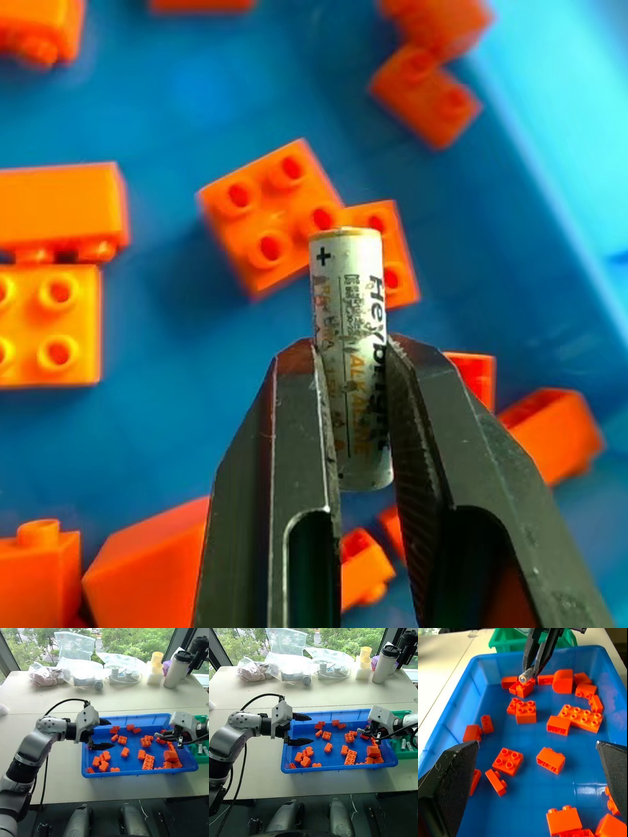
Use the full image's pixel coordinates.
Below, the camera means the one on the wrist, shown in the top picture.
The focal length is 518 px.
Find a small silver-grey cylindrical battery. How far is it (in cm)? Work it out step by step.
Location: (351, 354)
Edges: (344, 228), (361, 489)
Size in the image = sqrt((361 - 344)^2 + (489 - 228)^2) = 262 px
True size: about 4.8 cm
Distance from the camera = focal length * true size / size in the image = 518 * 4.8 / 262 = 9.5 cm
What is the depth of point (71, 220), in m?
0.125
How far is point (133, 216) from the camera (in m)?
0.142
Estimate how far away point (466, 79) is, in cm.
16.2
